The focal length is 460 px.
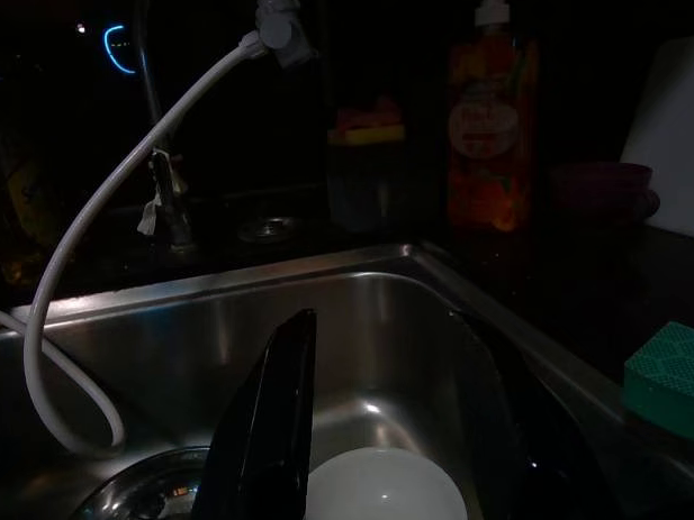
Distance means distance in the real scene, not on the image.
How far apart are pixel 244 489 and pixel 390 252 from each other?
0.463 m

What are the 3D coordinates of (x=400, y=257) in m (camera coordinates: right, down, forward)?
(0.062, -0.003, 0.515)

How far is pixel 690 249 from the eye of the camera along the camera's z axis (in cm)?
40.5

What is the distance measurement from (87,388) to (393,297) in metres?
0.313

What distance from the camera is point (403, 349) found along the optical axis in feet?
1.577

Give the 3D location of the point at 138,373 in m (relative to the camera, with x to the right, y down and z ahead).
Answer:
(-0.209, 0.114, 0.448)

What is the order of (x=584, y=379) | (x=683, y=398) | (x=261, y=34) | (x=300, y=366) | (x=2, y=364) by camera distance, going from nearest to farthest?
1. (x=300, y=366)
2. (x=683, y=398)
3. (x=584, y=379)
4. (x=261, y=34)
5. (x=2, y=364)

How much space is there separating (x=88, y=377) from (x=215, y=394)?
121 mm

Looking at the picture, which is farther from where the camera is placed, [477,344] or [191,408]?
[191,408]

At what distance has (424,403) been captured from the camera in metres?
0.465

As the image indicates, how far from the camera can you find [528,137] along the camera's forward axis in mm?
445

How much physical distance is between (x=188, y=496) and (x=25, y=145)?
36.7cm

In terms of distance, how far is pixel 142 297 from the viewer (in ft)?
1.486

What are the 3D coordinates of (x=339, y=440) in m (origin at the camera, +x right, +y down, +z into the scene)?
(-0.008, 0.191, 0.474)

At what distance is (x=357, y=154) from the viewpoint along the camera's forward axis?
49.4 cm

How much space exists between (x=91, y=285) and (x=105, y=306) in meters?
0.028

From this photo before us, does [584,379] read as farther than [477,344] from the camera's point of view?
Yes

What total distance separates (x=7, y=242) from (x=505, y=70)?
0.509 metres

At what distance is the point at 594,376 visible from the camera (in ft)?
0.888

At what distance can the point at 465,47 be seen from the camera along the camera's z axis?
44.0 cm

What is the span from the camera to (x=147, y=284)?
1.517ft

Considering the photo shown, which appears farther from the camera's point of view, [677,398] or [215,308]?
[215,308]

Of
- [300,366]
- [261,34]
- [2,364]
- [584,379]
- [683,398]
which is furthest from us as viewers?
[2,364]
